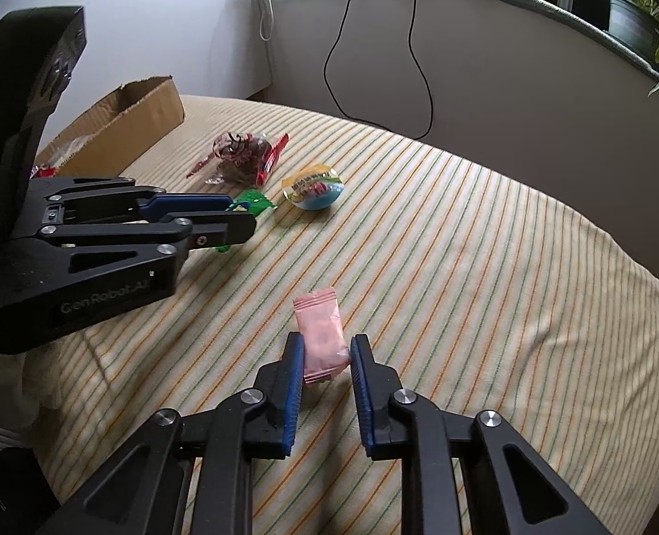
> Of the spot at (330,259) and the pink candy packet at pixel (320,334), which one is farther from the camera?
The spot at (330,259)
> Which one is deeper in the image, the spot at (268,327) or the spot at (370,488)?
The spot at (268,327)
> Tell which is farther away: the spot at (380,191) or the spot at (520,177).
The spot at (520,177)
> how about the spot at (461,336), is it farther than 28 cm from the camera
No
> How far away from the viewer does the spot at (207,267) sit? Measure in centimetres. Round it.
Roughly 17 cm
